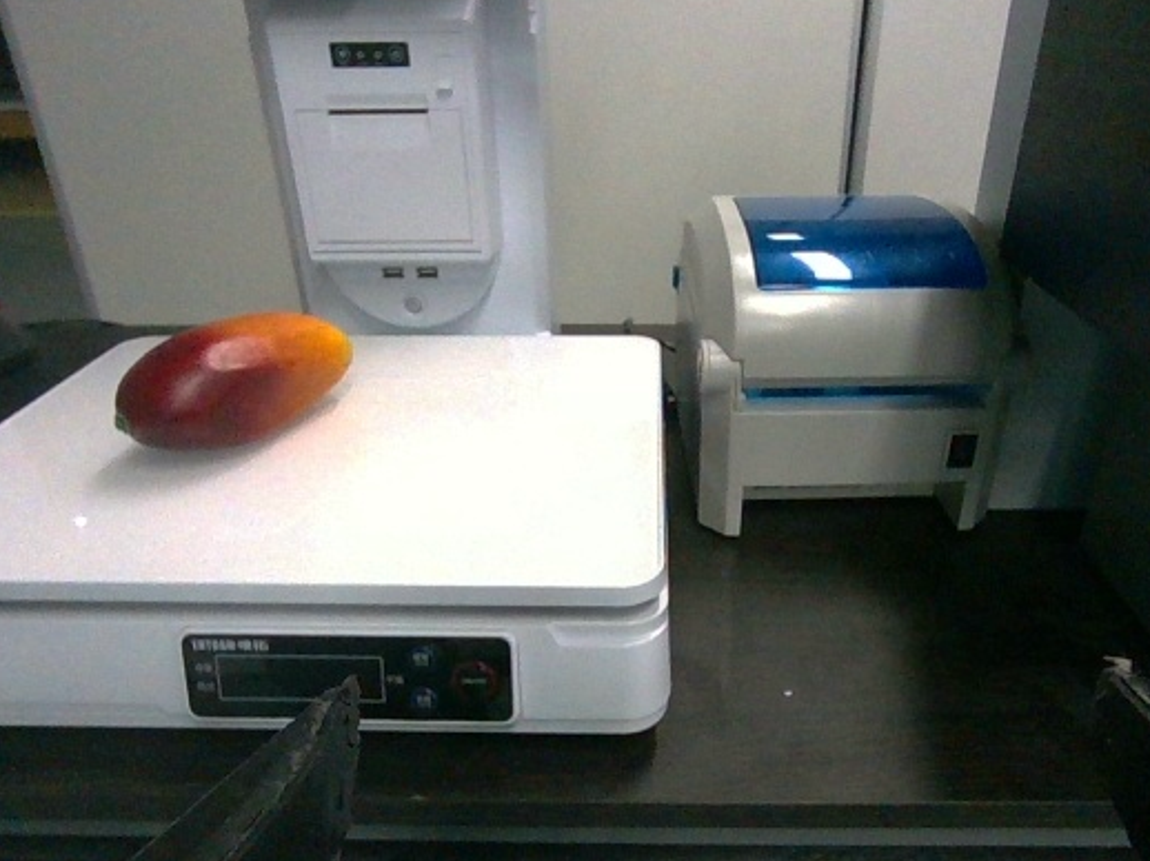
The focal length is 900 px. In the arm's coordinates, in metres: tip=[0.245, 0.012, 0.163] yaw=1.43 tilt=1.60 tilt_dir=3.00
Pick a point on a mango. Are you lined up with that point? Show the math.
Mango: at (229, 378)
Going straight down, the gripper lands: below the image
Gap right in the image ≈ -0.197 m
Gap up in the image ≈ 0.309 m
Image right, in the arm's axes = (cos(yaw), sin(yaw)) = (cos(1.43), sin(1.43)) = (0.140, 0.990)
Image up, in the arm's axes = (-sin(yaw), cos(yaw)) = (-0.990, 0.140)
Move = gap right × image right + gap up × image up = -0.197 × (0.140, 0.990) + 0.309 × (-0.990, 0.140) = (-0.333, -0.152) m
Target = tip + move = (0.245, 0.012) + (-0.333, -0.152) = (-0.088, -0.140) m
Length of the move = √((-0.333)² + (-0.152)²) = 0.366 m
Lined up (within 0.02 m)? 0.366 ≥ 0.02, so no
